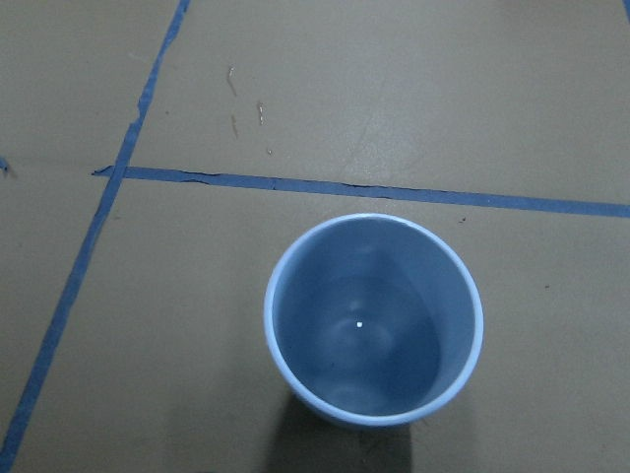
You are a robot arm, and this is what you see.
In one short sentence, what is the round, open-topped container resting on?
The container is resting on a flat surface marked with strips of tape.
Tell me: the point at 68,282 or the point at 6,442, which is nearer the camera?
point at 6,442
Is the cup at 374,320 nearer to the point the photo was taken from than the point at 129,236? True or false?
True
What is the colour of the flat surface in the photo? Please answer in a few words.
Dull greyish brown.
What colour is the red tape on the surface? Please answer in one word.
Blue.
